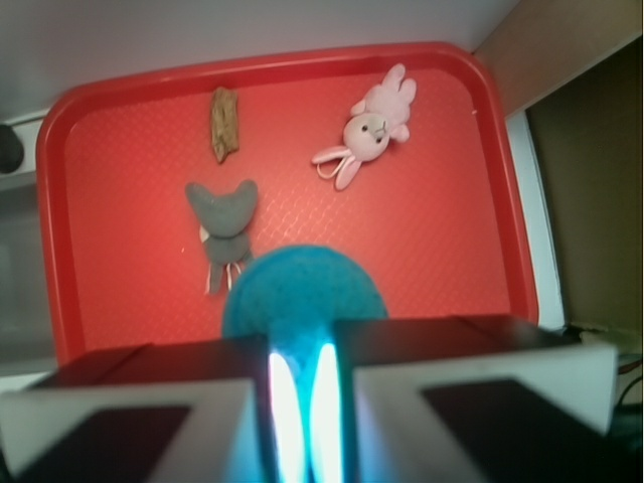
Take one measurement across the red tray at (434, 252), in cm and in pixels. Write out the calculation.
Physical span ~ 41.9 cm
Edges: (40, 221), (514, 178)
Apparent span = sqrt((514 - 40)**2 + (221 - 178)**2) = 476 px
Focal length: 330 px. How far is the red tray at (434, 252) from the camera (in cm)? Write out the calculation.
Depth = focal length * physical span / apparent span = 330 * 41.9 / 476 = 29.0 cm
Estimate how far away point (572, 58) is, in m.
0.219
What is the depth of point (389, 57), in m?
0.294
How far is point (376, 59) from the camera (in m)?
0.294
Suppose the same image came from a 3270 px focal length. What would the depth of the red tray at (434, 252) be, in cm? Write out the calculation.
Depth = focal length * physical span / apparent span = 3270 * 41.9 / 476 = 287.8 cm
